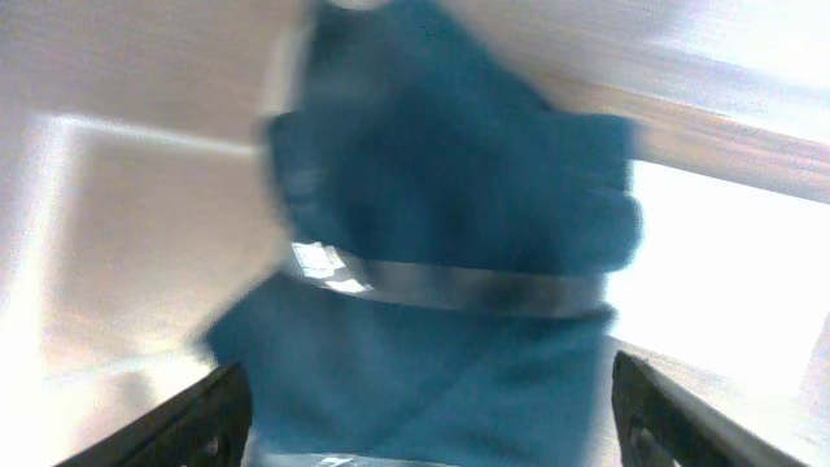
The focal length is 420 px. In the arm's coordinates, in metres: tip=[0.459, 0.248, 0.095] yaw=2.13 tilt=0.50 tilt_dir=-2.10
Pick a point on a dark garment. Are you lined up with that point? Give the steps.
Dark garment: at (436, 170)
Spot straight below the gripper: (460, 319)
Gap right in the image ≈ -0.010 m
Gap up in the image ≈ 0.062 m
Image right, in the arm's axes = (cos(yaw), sin(yaw)) = (cos(2.13), sin(2.13)) = (-0.531, 0.848)
Image up, in the arm's axes = (-sin(yaw), cos(yaw)) = (-0.848, -0.531)
Move = gap right × image right + gap up × image up = -0.010 × (-0.531, 0.848) + 0.062 × (-0.848, -0.531) = (-0.047, -0.041) m
Target = tip + move = (0.459, 0.248) + (-0.047, -0.041) = (0.412, 0.207) m
Length of the move = √((-0.047)² + (-0.041)²) = 0.062 m
Lined up (within 0.02 m)? 0.062 ≥ 0.02, so no
